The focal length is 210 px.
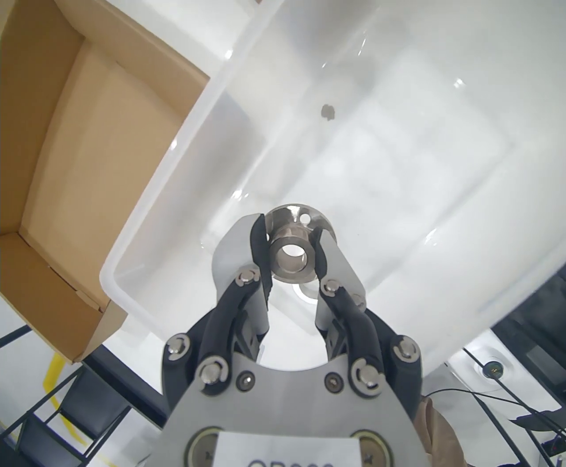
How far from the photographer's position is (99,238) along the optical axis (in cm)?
25.3

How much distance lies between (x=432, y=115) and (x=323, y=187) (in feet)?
0.349

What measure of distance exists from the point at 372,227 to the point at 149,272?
0.196 metres

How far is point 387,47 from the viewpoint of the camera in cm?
16.0

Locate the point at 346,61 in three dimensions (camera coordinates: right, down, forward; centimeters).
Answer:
(5.6, -14.4, 16.8)

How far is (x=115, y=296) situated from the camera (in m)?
0.138

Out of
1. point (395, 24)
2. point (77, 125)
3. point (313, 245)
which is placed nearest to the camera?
point (313, 245)

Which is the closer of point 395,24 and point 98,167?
point 395,24

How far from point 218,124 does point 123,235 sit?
3.58 inches

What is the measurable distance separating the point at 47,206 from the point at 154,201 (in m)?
0.259

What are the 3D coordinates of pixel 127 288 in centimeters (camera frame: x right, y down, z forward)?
(-10.4, 3.6, 14.1)

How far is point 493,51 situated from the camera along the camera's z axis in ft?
0.473

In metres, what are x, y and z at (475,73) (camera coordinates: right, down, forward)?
(0.157, -0.130, 0.151)

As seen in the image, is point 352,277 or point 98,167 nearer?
point 352,277

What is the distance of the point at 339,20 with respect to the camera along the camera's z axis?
0.136 m

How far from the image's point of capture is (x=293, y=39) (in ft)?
0.382

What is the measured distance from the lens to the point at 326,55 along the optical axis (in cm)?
16.1

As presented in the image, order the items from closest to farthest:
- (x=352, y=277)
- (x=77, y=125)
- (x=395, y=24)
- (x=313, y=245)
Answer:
(x=352, y=277), (x=313, y=245), (x=395, y=24), (x=77, y=125)

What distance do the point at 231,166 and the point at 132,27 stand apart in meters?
0.116

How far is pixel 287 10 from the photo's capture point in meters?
0.097

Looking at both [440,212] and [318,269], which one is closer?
[318,269]

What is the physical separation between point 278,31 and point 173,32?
0.152 m

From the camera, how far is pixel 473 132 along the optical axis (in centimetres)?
16.4
